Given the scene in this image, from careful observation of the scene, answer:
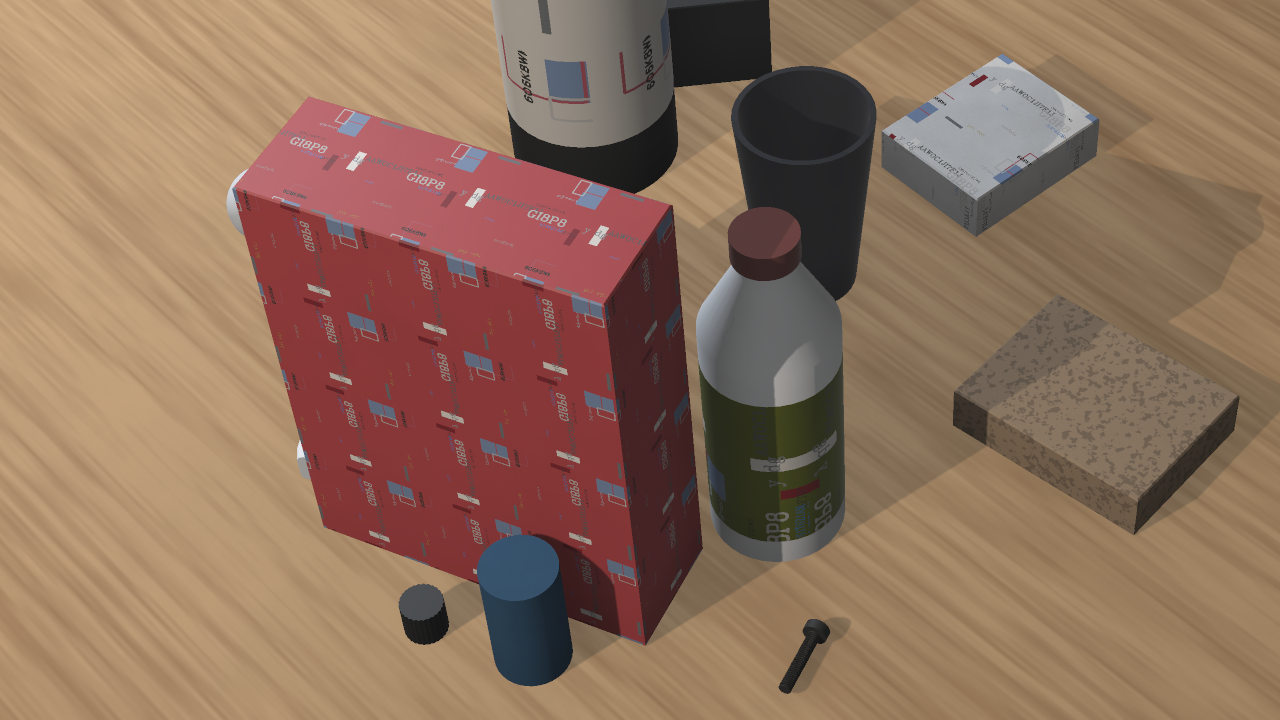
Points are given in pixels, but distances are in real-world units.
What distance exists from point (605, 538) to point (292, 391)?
154mm

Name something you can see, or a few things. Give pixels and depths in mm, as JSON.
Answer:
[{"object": "bottle", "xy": [772, 395], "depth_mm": 1046}, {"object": "cylinder", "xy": [525, 609], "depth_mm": 1054}]

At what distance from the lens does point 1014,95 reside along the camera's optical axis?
4.223ft

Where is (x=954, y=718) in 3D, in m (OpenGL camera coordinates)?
(0.135, -0.154, -1.069)

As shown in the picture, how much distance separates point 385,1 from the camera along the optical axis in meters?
1.417

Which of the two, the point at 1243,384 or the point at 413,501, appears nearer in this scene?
the point at 413,501

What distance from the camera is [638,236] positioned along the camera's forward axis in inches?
37.92

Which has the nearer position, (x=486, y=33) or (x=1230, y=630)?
(x=1230, y=630)

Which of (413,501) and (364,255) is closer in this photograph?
(364,255)

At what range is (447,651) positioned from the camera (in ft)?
3.648

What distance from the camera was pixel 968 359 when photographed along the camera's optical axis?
3.954 feet

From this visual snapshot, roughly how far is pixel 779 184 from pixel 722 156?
15.3 cm

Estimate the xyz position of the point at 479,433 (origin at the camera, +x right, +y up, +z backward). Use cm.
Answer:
(-6.7, -3.1, -104.4)

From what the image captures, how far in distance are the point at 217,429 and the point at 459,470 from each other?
189 mm

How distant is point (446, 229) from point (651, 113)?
31.5cm

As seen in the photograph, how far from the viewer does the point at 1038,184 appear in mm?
1269

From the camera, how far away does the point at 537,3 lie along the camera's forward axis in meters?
1.199

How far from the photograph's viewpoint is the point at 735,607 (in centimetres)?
111.7
